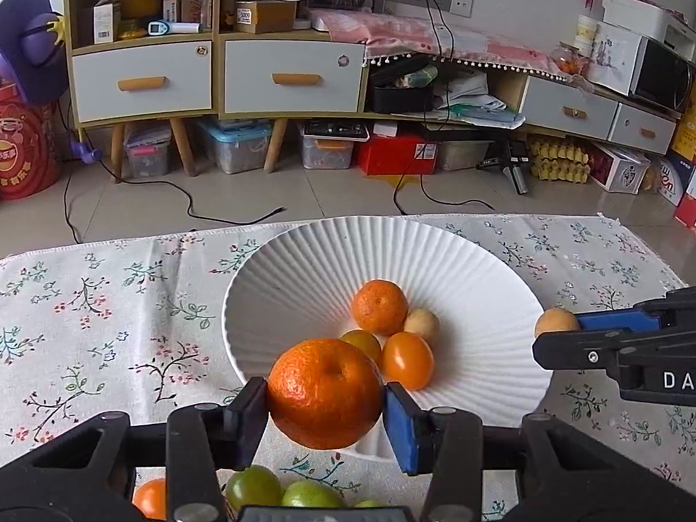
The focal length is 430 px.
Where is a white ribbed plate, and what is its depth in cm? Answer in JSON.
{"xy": [290, 294], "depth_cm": 29.3}
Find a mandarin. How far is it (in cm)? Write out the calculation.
Position in the image: (323, 385)
Endpoints: (325, 339), (325, 449)
Size in the image = 449 - 339 = 110 px
Physical size: about 3.9 cm
Distance from the camera = focal length * physical size / size in the image = 430 * 3.9 / 110 = 15.2 cm
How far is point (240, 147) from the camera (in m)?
1.145
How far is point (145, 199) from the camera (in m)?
1.056
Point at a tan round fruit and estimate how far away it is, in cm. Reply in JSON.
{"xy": [555, 321], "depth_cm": 19.2}
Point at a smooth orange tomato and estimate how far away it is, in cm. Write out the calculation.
Position in the image: (406, 354)
Endpoints: (382, 361), (433, 361)
Size in the image = 433 - 382 = 51 px
Physical size: about 3.1 cm
Distance from the camera = focal length * physical size / size in the image = 430 * 3.1 / 51 = 26.1 cm
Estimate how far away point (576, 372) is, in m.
0.291
